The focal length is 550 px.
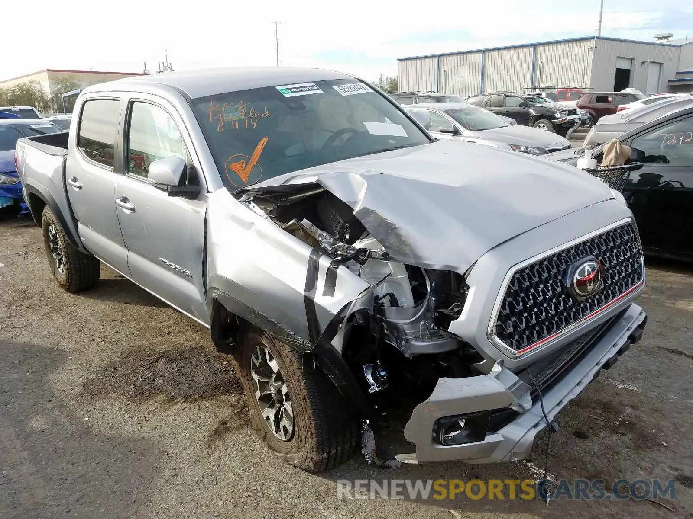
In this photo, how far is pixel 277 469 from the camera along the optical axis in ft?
9.36

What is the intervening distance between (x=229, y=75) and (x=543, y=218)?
2.32 m

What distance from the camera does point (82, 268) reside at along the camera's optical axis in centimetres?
530

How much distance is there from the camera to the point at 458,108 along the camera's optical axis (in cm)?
1079

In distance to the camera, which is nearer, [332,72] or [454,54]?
[332,72]

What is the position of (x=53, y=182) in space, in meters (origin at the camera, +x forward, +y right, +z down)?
(4.83, -2.57, -0.67)

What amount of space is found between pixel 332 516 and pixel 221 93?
2.46 meters

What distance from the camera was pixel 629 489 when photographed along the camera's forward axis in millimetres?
2584

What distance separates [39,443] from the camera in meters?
3.19

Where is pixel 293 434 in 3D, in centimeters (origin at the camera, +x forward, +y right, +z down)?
(279, -27, 89)

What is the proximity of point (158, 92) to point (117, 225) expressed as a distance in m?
1.01

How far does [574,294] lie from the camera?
2.33 meters

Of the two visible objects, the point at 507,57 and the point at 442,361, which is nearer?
the point at 442,361

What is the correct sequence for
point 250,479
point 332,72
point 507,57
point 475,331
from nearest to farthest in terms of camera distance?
1. point 475,331
2. point 250,479
3. point 332,72
4. point 507,57

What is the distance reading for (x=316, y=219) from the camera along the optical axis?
2732mm

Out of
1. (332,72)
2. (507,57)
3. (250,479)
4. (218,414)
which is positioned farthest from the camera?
(507,57)

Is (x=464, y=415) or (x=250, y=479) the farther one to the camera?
(x=250, y=479)

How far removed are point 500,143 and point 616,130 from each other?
6.06 ft

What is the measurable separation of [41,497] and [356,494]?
62.2 inches

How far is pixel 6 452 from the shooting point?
3127 mm

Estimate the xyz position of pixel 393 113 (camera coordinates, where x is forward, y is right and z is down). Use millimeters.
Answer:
(4031, 344, -1070)

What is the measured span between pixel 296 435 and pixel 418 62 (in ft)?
153

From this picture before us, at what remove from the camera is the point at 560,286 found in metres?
2.31
